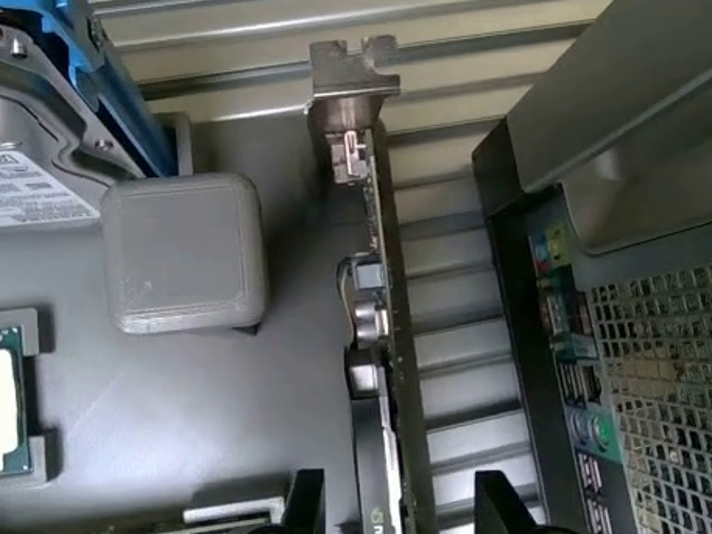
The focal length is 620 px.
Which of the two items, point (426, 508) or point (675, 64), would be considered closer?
point (675, 64)

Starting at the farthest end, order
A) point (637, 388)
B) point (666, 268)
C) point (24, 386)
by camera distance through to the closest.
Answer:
point (24, 386) → point (637, 388) → point (666, 268)

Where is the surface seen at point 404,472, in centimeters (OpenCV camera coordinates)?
(1.3, 5.7, 17.2)

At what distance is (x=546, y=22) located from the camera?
28.7 centimetres

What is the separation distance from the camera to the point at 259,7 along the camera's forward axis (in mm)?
273

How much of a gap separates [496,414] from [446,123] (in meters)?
0.129

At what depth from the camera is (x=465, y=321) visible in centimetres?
26.5

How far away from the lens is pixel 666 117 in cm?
14.0

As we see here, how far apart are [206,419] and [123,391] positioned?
0.034 metres

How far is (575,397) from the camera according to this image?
235mm

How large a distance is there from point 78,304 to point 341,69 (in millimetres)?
164

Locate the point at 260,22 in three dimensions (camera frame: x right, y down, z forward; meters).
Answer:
(-0.043, -0.110, 0.272)

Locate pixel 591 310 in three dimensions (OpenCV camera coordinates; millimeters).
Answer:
(81, 15, 211)

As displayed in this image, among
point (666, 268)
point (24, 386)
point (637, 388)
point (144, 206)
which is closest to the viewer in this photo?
point (144, 206)

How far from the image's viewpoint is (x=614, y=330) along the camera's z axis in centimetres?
19.8

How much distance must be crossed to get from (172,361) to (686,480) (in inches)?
7.16

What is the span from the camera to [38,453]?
0.222m

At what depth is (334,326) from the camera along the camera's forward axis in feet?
0.826

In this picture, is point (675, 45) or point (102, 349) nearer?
point (675, 45)

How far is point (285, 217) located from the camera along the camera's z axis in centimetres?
25.6

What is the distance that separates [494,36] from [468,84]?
0.092 ft

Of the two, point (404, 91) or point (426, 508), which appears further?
point (404, 91)
